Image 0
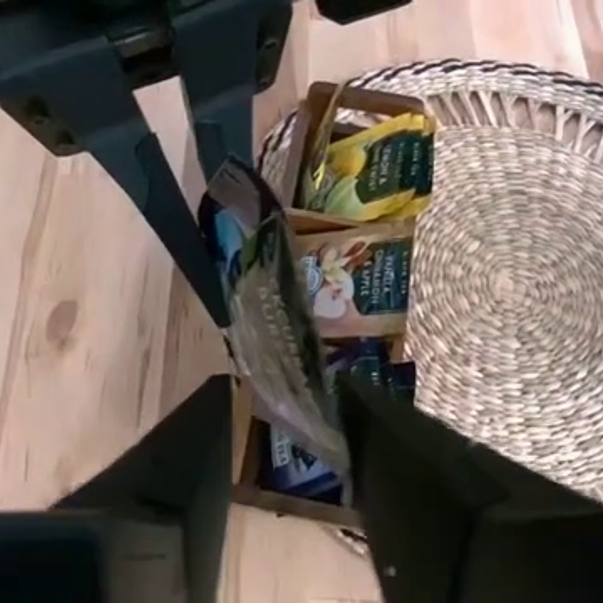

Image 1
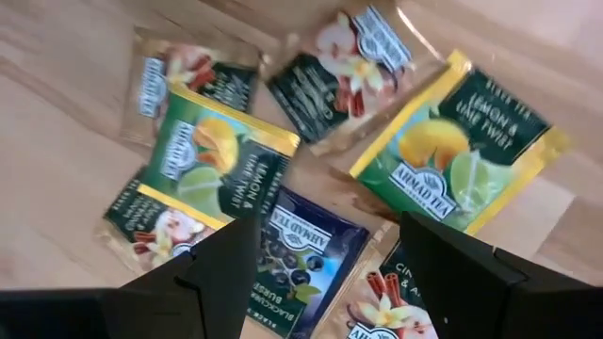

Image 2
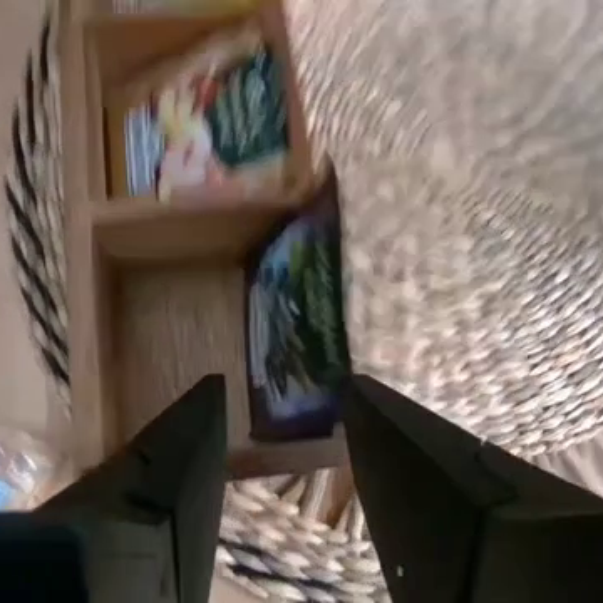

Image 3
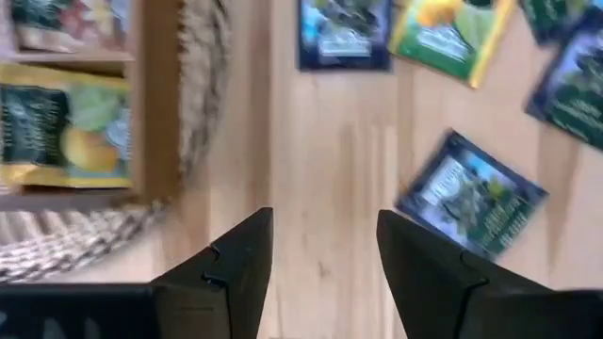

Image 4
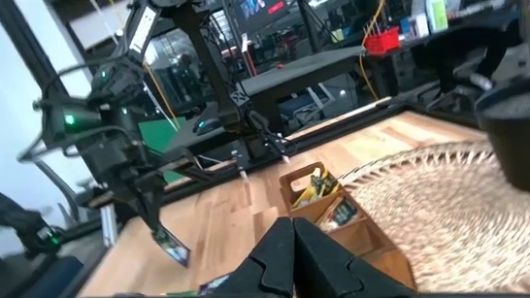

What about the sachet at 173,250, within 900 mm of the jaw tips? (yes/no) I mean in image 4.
Yes
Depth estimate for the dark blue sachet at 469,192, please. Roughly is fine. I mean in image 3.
206 mm
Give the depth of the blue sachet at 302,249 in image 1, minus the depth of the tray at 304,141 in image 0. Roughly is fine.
-164 mm
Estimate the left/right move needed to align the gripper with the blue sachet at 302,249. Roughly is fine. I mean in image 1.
Left: 14 mm
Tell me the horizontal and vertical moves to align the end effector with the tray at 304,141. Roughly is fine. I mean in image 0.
Right: 25 mm; up: 32 mm
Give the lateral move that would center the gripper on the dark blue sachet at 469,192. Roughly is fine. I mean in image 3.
Right: 101 mm
